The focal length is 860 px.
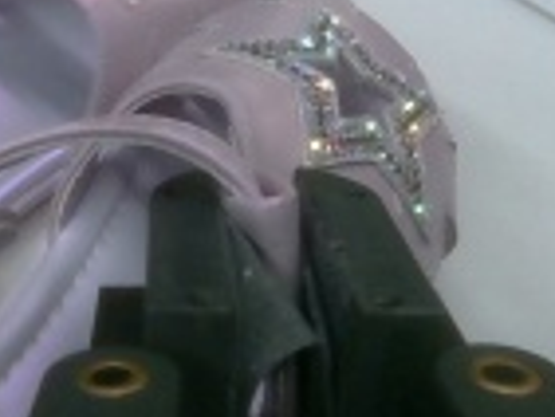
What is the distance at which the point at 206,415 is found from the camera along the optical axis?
76 millimetres

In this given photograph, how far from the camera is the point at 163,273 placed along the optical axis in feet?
0.27

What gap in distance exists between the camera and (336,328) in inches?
3.25

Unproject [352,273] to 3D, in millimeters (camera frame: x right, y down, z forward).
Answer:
(7, 6, 84)

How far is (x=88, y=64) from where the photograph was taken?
210 mm

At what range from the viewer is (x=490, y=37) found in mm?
265

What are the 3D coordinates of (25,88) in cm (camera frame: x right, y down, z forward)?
(-6.3, -3.0, 20.8)

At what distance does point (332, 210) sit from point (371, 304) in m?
0.02

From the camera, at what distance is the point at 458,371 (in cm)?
7.3

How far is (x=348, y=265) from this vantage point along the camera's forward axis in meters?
0.09

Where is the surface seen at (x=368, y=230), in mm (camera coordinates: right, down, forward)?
(9, 2, 95)

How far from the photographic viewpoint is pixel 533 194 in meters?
0.23

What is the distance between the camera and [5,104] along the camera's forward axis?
205 millimetres
